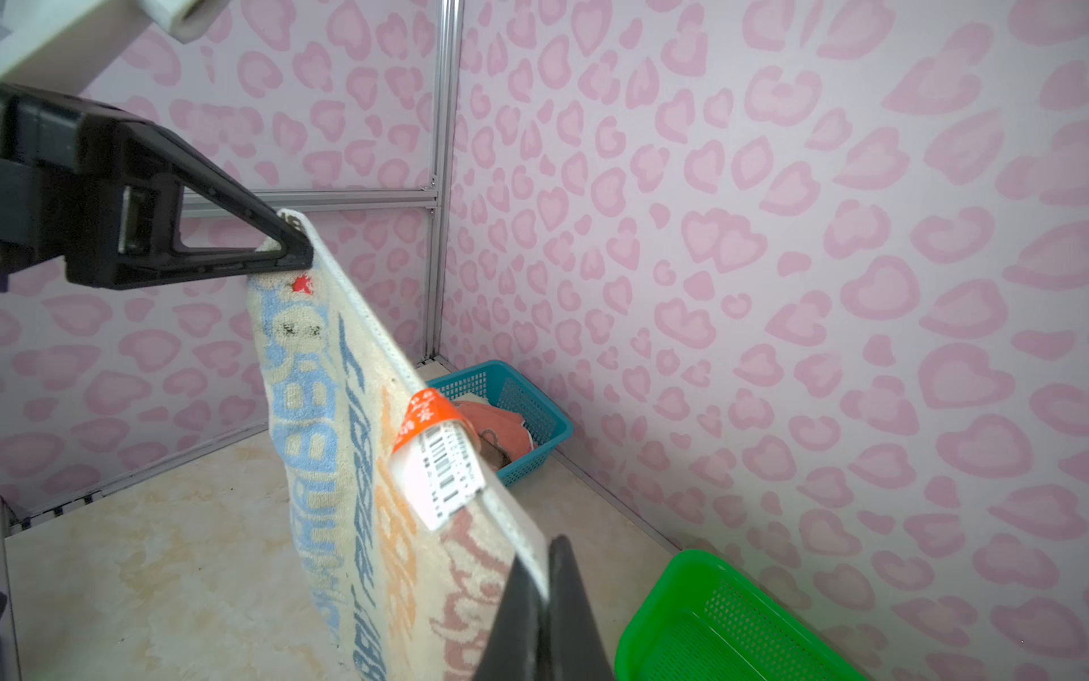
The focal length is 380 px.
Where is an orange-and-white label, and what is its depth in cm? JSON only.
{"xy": [439, 455], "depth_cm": 10.6}
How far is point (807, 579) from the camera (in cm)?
58.9
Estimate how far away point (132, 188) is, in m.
0.158
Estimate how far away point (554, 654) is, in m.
0.062
